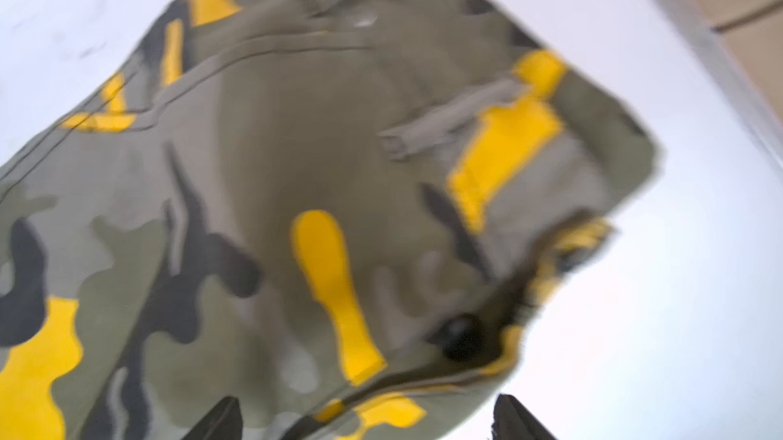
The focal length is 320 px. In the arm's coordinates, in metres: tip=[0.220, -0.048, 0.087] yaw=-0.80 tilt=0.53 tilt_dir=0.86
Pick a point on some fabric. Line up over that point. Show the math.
Fabric: pixel (336, 162)
Where the gripper would land: (367, 364)
Error right in the picture ≈ -0.015 m
Error up in the picture ≈ 0.084 m
Picture right, in the arm's axes = (cos(yaw), sin(yaw)) = (cos(-0.80), sin(-0.80)) = (0.697, -0.717)
Picture up, in the arm's axes = (-sin(yaw), cos(yaw)) = (0.717, 0.697)
Move = error right × picture right + error up × picture up = -0.015 × (0.697, -0.717) + 0.084 × (0.717, 0.697) = (0.050, 0.069) m
Target = tip + move = (0.220, -0.048) + (0.050, 0.069) = (0.270, 0.021) m
Length of the move = √(0.050² + 0.069²) = 0.085 m
Lined up before moving (within 0.02 m)? 0.085 ≥ 0.02, so no
